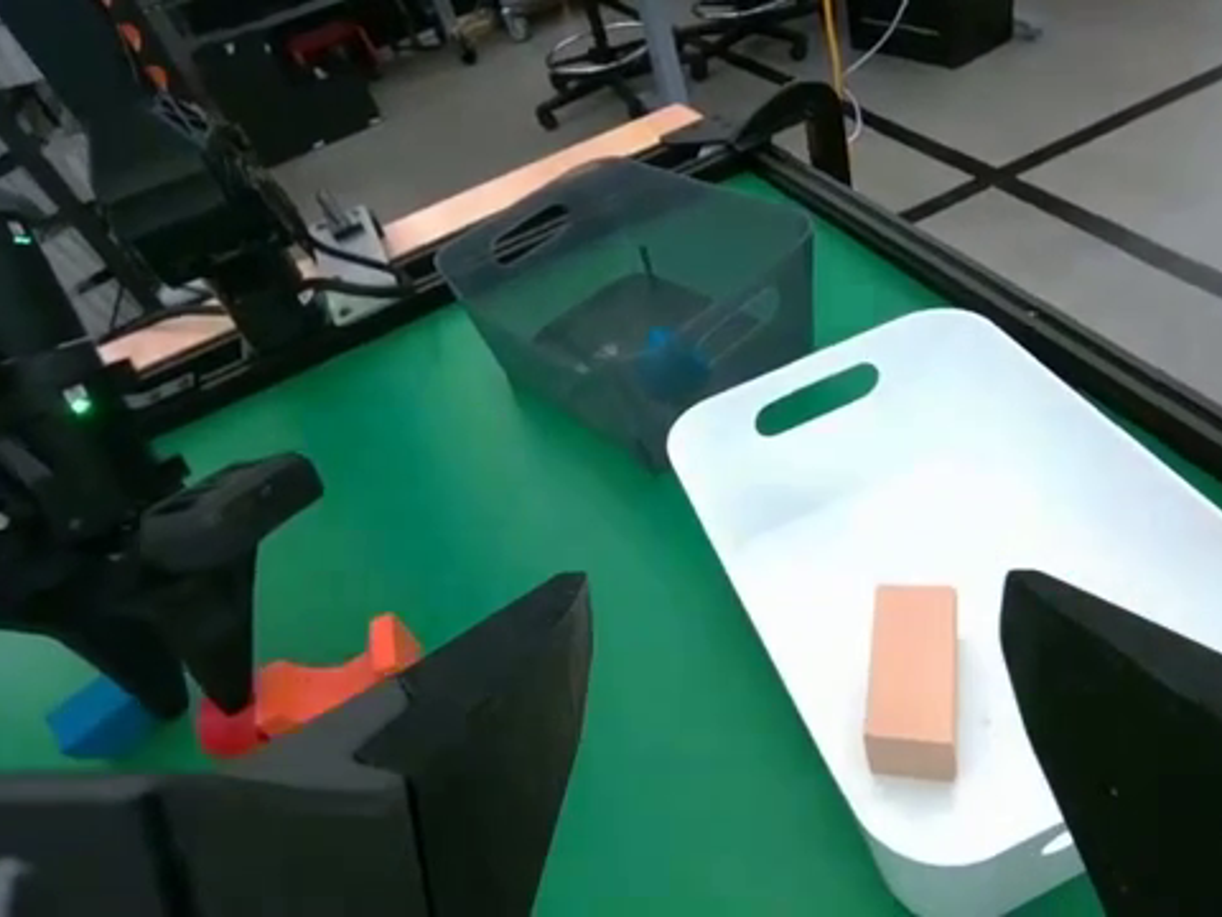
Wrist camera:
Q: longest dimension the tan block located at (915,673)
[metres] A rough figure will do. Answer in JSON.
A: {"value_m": 0.07}
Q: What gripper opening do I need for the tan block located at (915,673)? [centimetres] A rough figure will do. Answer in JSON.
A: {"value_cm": 3}
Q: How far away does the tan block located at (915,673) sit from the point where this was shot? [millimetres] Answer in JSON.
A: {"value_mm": 281}
